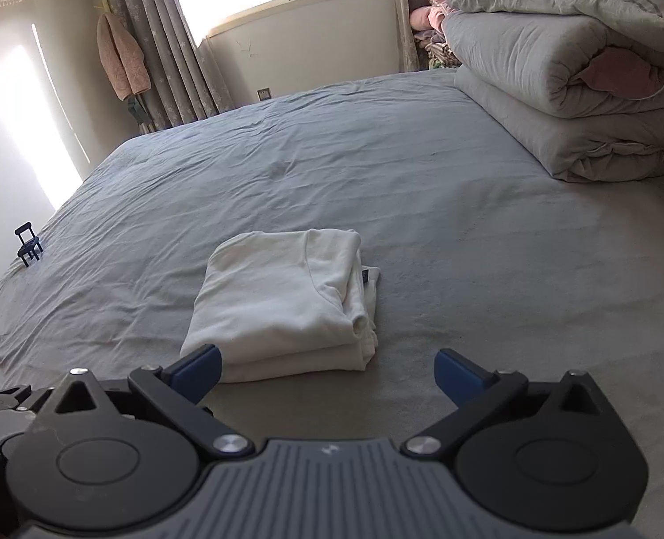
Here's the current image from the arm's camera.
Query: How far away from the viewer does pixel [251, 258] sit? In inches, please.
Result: about 13.9 in
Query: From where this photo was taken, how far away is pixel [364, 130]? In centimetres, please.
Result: about 65.8 cm
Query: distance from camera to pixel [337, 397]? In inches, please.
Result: about 9.9 in
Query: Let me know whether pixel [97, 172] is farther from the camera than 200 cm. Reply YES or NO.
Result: NO
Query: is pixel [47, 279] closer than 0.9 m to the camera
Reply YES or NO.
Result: YES
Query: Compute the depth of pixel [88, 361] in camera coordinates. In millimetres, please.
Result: about 338 mm
